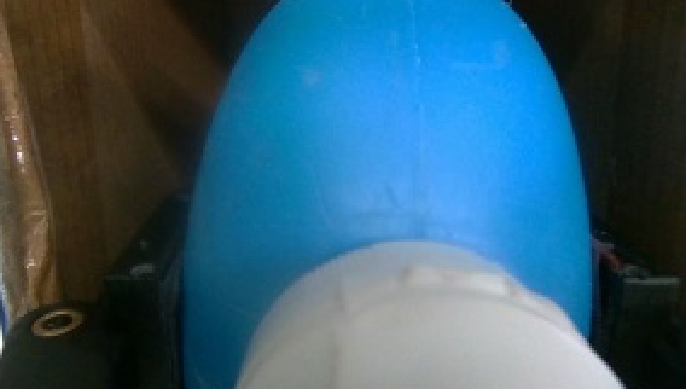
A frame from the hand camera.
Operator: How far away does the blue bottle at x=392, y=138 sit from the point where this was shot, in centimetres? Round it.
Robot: ~7 centimetres
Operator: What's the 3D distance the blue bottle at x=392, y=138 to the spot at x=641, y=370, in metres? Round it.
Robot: ~0.05 metres
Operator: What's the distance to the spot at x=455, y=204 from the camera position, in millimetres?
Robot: ~73 millimetres
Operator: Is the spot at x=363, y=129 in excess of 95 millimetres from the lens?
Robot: nope
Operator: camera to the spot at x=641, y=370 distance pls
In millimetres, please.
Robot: ~81 millimetres
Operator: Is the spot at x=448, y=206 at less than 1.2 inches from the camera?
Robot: nope
